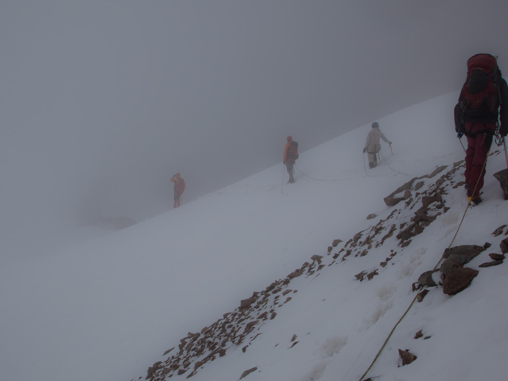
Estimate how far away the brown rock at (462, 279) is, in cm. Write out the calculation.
Endpoints: (444, 293), (472, 268)
Actual span ≈ 39.0 cm
Span in the image = √((472 - 444)² + (293 - 268)²) = 38 px
Focal length ≈ 300 px
Depth = focal length × actual span / span in the image = 300 × 39.0 / 38 = 307.9 cm
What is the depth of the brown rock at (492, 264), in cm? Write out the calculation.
Endpoints: (478, 266), (502, 261)
Actual span ≈ 26.1 cm
Span in the image = √((502 - 478)² + (266 - 261)²) = 25 px
Depth = focal length × actual span / span in the image = 300 × 26.1 / 25 = 313.2 cm
